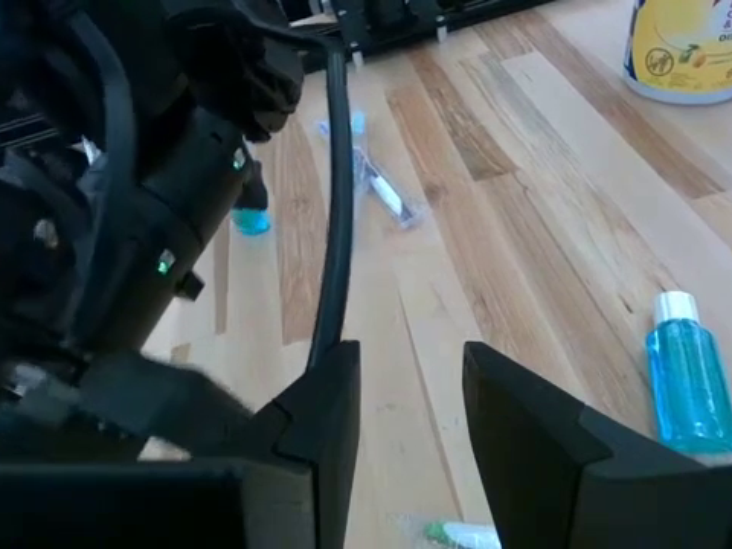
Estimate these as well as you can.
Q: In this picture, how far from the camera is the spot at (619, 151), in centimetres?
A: ~41.1 cm
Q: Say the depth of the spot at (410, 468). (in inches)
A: ~10.9 in
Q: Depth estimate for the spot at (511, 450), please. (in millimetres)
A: ~76 mm
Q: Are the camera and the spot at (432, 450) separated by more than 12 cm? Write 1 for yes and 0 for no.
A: 1
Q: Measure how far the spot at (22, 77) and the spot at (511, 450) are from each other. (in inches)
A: ~7.0 in
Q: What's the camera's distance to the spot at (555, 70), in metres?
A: ~0.511 m
